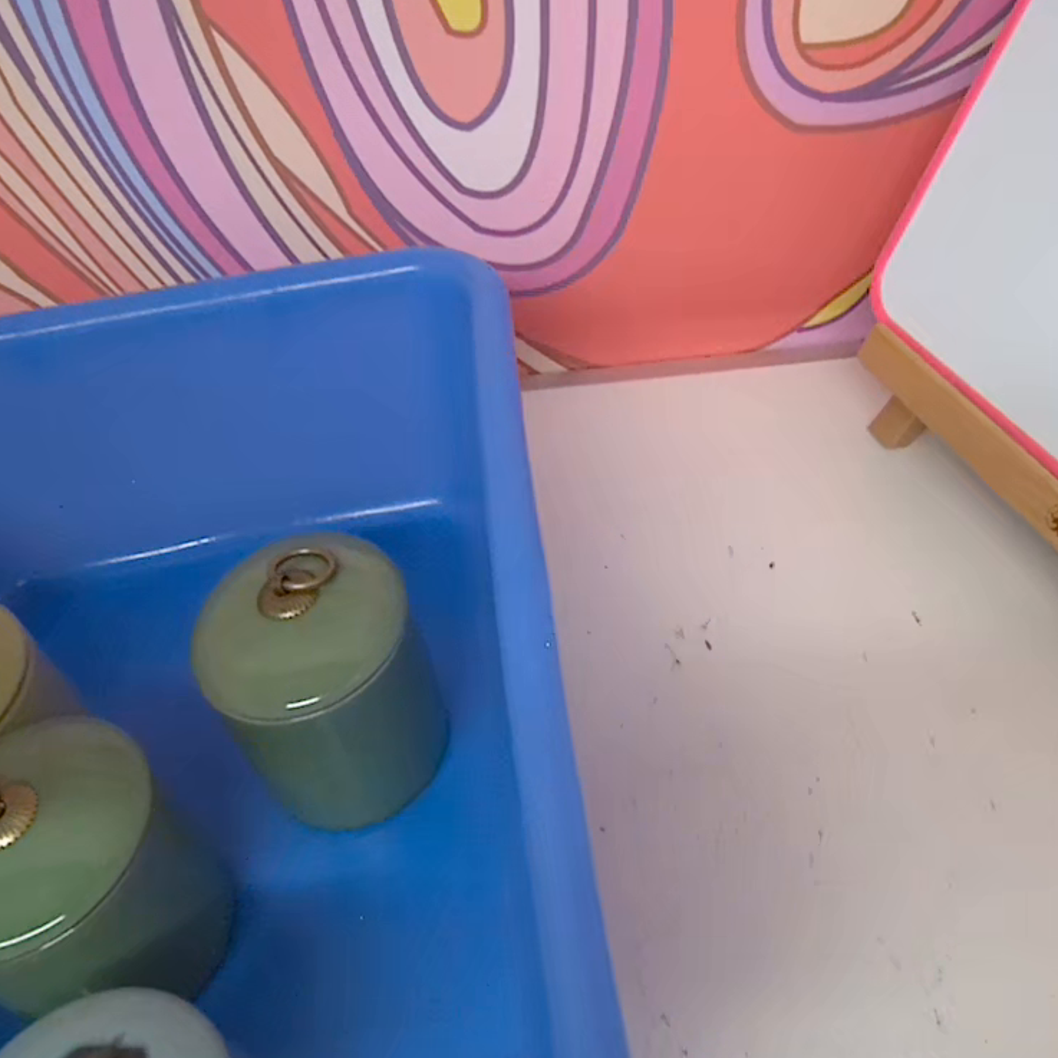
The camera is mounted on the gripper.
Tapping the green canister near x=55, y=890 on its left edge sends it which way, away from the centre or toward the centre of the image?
toward the centre
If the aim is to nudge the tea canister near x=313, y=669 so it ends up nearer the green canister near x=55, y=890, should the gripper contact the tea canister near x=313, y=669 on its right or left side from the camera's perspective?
right
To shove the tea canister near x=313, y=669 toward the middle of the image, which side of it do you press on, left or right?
left
